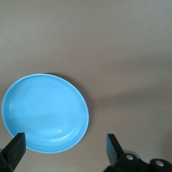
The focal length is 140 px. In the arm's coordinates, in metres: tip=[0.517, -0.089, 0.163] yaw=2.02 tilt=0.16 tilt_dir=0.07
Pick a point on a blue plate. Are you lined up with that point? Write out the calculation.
Blue plate: at (45, 113)
Going straight down, the gripper lands at: (75, 95)
Gap right in the picture ≈ -0.072 m
Gap up in the picture ≈ -0.046 m
Picture right, in the arm's axes = (cos(yaw), sin(yaw)) = (cos(2.02), sin(2.02)) = (-0.434, 0.901)
Picture up, in the arm's axes = (-sin(yaw), cos(yaw)) = (-0.901, -0.434)
Move = gap right * picture right + gap up * picture up = -0.072 * (-0.434, 0.901) + (-0.046) * (-0.901, -0.434) = (0.073, -0.045) m
Goal = tip + move = (0.517, -0.089) + (0.073, -0.045) = (0.590, -0.134) m
Distance to move = sqrt(0.073^2 + (-0.045)^2) = 0.086 m
Lined up (within 0.02 m)? 0.086 >= 0.02, so no
